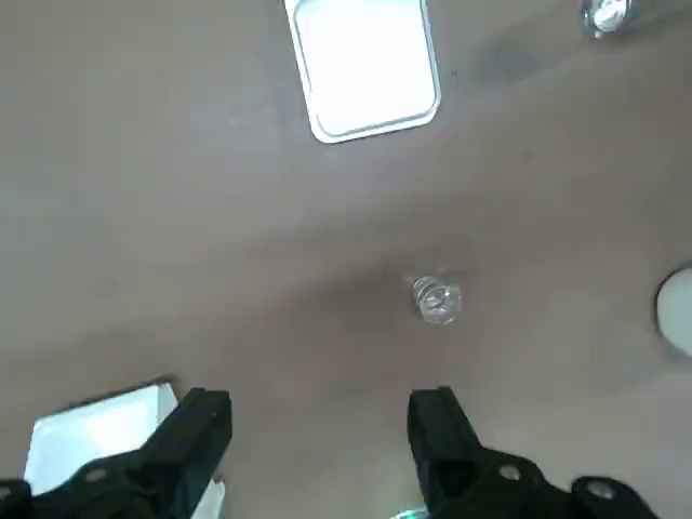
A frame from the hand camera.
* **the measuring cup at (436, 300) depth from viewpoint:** 22.1in
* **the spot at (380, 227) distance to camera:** 21.0in
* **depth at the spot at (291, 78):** 19.0in
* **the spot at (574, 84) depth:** 20.1in
